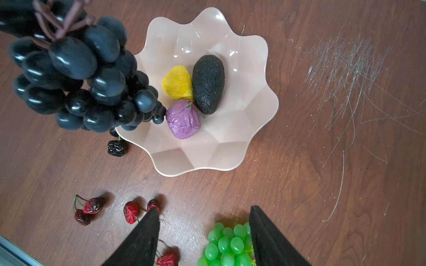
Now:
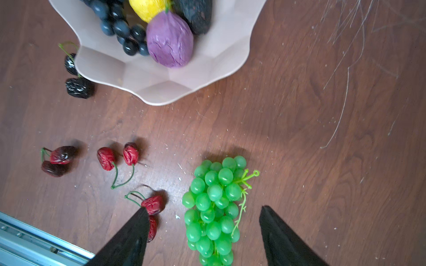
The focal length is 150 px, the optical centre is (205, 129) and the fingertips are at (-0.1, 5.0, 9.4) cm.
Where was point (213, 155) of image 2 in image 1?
[225, 218]
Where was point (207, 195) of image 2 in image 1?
[220, 263]
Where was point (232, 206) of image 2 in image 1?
out of view
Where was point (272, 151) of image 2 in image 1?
[279, 220]
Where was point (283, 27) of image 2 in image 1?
[287, 112]
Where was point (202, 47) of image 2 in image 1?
[208, 125]
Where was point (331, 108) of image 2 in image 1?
[330, 184]
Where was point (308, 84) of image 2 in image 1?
[309, 161]
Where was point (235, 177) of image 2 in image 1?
[246, 245]
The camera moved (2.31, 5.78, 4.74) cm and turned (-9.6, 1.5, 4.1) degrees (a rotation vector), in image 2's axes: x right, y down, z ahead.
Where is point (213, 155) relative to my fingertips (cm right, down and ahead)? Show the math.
Same point in image 1: (225, 218)
Lens distortion: small, but non-square pixels can throw off triangulation
Estimated depth ≈ 22.9 cm
Right of the camera ≈ 1.3 cm
Down from the camera ≈ 3.7 cm
Offset = (right, down, depth) - fingertips = (1.3, 3.7, 22.9) - (-0.1, 5.0, 9.4) = (1.4, -1.3, 13.5) cm
Between the fingers? no
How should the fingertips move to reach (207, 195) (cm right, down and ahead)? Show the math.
Same point in image 1: (220, 263)
Lens distortion: small, but non-square pixels can throw off triangulation
Estimated depth ≈ 18.2 cm
Right of the camera ≈ 0.3 cm
Down from the camera ≈ 7.5 cm
Offset = (right, down, depth) - fingertips = (0.3, 7.5, 18.2) - (-0.1, 5.0, 9.4) = (0.4, 2.5, 8.8) cm
Between the fingers? no
